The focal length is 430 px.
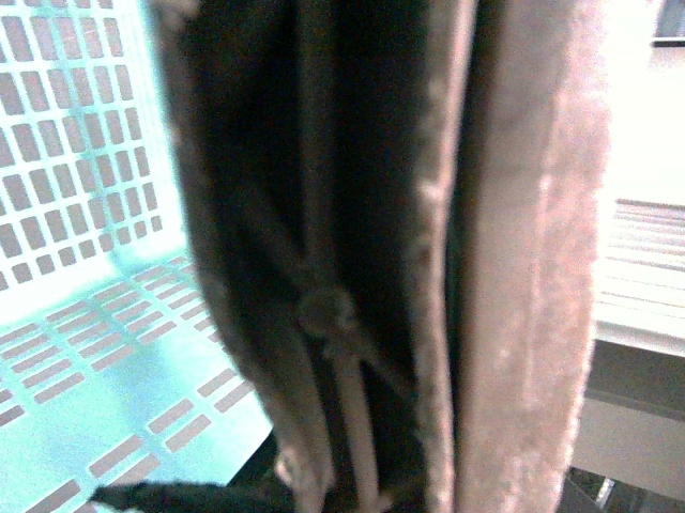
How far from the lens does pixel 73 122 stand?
255mm

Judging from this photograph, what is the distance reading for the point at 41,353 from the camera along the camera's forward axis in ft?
0.783

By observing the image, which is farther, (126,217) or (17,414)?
(126,217)

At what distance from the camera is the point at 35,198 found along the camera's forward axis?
0.254m

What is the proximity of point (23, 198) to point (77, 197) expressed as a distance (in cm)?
2.9

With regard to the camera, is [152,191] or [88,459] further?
[152,191]

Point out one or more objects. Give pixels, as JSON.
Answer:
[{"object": "handle", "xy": [524, 278]}]

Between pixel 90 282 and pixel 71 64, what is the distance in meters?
0.137

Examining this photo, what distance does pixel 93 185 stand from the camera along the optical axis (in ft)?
0.902

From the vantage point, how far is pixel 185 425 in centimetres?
20.6

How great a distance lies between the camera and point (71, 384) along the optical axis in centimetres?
22.3

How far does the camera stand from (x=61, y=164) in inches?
10.16

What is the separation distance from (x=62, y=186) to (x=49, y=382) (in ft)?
0.389

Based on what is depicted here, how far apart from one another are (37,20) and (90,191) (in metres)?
0.096

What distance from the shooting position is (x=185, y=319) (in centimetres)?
26.7

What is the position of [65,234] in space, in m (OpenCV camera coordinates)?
(-0.177, -0.018, 0.272)

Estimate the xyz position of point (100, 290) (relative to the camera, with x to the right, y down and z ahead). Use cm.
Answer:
(-16.5, 1.9, 29.0)
